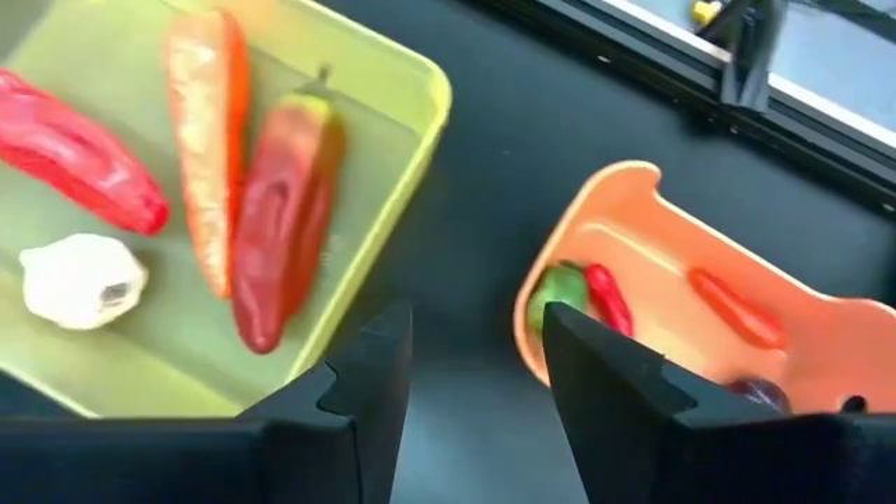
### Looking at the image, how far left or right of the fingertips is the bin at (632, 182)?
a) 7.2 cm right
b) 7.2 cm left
a)

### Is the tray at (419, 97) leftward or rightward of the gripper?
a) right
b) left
b)

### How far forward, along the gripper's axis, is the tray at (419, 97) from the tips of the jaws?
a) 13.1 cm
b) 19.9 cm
a)

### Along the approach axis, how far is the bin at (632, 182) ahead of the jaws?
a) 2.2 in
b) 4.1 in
b)

